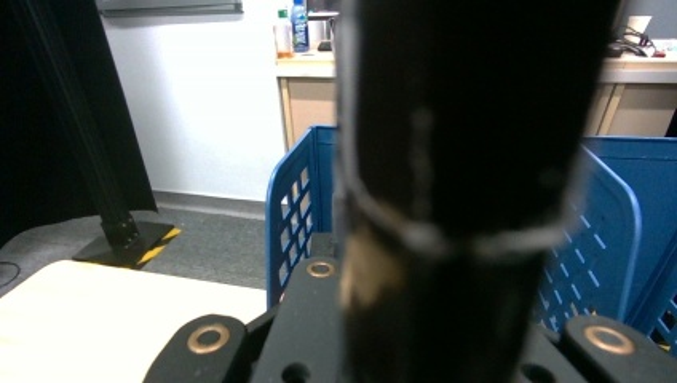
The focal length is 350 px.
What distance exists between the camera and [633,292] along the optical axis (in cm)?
25.2

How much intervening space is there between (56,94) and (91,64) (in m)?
0.166

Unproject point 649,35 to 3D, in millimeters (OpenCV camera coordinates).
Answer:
(1279, -640, 1410)

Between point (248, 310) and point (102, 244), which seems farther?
point (102, 244)

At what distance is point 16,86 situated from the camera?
1202mm

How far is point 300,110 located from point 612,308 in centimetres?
136.4

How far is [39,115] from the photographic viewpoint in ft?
4.195

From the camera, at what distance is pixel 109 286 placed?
49.7 centimetres

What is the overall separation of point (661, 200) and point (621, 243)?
10.3 centimetres

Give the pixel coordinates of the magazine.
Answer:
(463, 160)

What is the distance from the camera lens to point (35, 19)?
1.107 meters

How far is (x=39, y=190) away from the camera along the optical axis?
1.385m

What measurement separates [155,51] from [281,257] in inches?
60.71

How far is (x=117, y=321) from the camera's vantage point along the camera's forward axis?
441 mm

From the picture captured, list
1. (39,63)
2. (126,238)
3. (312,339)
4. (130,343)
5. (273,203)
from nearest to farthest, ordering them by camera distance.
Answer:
(312,339), (273,203), (130,343), (39,63), (126,238)

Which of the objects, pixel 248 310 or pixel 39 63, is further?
pixel 39 63

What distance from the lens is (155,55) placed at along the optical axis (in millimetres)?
1429

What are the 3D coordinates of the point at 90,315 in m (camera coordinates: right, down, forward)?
(-0.324, 0.162, 0.452)
